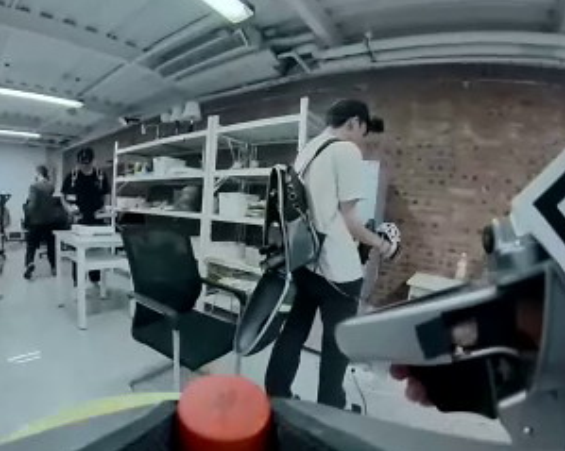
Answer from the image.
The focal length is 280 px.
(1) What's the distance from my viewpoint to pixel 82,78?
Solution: 322 centimetres
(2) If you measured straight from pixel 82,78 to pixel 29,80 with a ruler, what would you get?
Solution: 85 centimetres
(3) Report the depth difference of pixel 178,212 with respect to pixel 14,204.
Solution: -126 centimetres
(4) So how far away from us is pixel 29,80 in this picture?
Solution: 293 centimetres
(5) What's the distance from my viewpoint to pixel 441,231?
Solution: 232 centimetres
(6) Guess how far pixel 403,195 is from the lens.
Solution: 248 centimetres
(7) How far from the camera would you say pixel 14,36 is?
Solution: 194 centimetres
